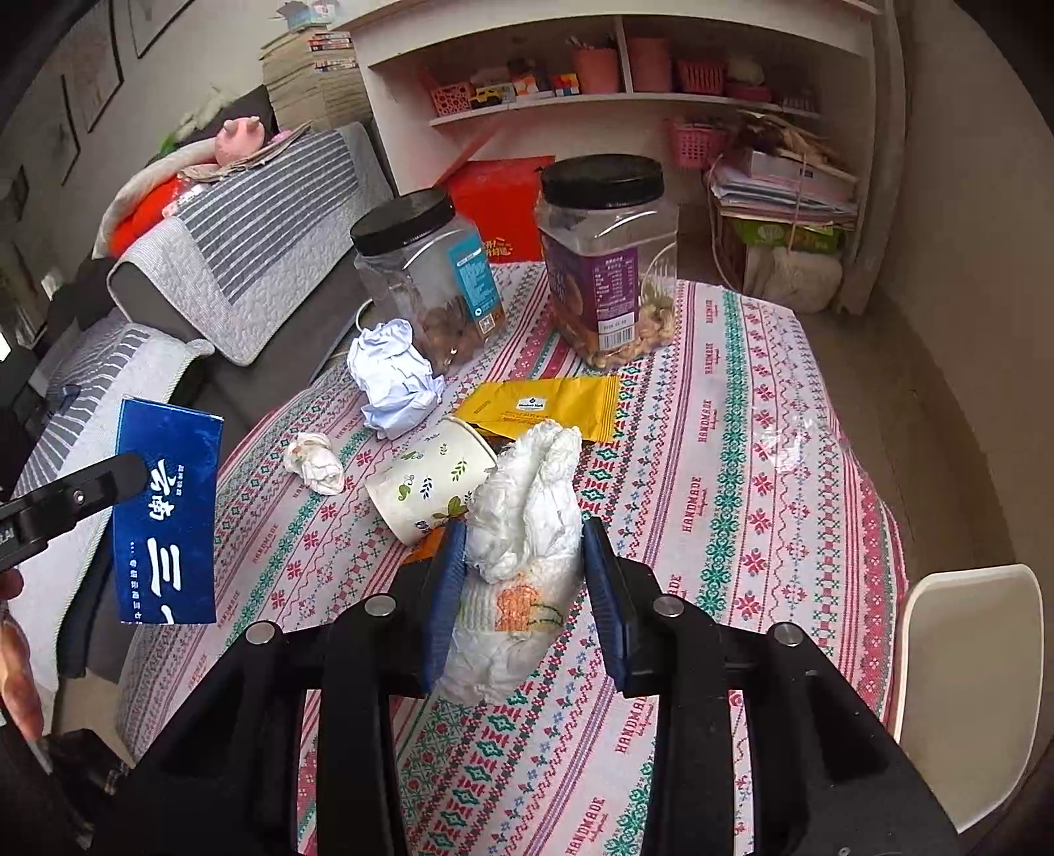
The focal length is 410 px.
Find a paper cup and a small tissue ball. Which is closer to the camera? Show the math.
Paper cup: at (432, 488), depth ≈ 24.4 cm
Small tissue ball: at (317, 461), depth ≈ 29.8 cm
Comparison: 24.4 < 29.8
Closer to the camera: paper cup
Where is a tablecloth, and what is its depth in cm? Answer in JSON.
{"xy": [758, 461], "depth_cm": 25.5}
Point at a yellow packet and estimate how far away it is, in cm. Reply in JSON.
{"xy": [544, 405], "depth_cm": 30.5}
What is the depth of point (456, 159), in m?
0.876
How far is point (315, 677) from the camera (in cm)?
6.3
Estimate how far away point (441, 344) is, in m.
0.357
